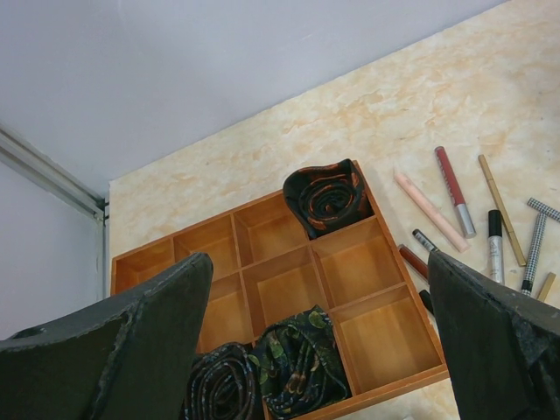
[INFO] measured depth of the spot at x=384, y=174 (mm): 498
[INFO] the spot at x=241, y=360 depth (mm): 369
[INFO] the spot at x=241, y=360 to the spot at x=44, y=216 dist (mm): 409
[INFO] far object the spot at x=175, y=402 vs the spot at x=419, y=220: spot at x=419, y=220
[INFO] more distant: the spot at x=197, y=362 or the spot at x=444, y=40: spot at x=444, y=40
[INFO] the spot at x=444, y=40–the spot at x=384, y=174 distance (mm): 279
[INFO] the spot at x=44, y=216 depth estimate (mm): 596
